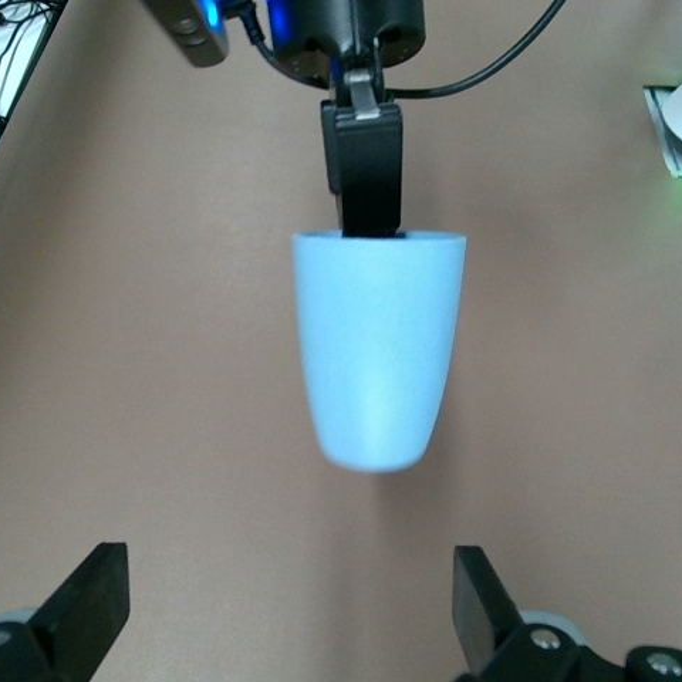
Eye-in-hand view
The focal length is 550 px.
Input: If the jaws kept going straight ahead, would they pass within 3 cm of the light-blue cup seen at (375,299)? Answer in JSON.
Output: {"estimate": false}
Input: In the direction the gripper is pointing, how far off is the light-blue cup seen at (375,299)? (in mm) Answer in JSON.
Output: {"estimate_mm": 120}
